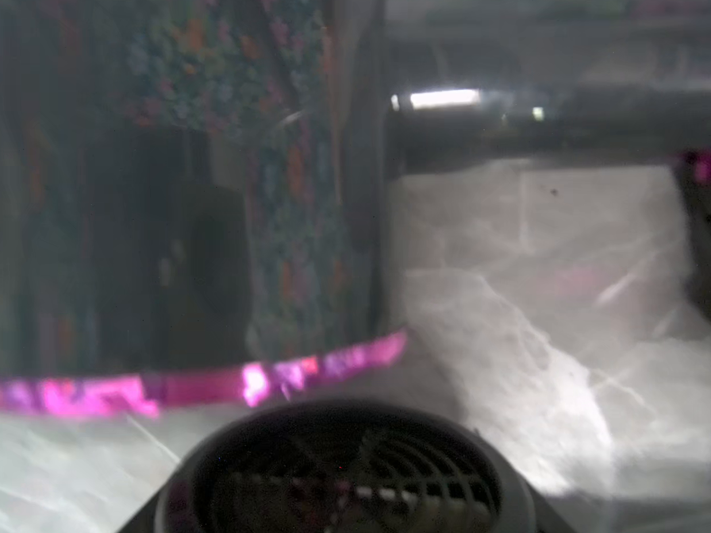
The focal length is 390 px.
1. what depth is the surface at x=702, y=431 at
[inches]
3.6 inches
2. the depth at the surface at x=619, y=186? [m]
0.091 metres
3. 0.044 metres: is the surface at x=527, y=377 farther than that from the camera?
yes
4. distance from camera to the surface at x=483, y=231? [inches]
3.8 inches
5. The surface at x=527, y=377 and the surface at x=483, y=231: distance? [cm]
3.6 centimetres
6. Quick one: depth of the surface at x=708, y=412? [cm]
9.2 centimetres
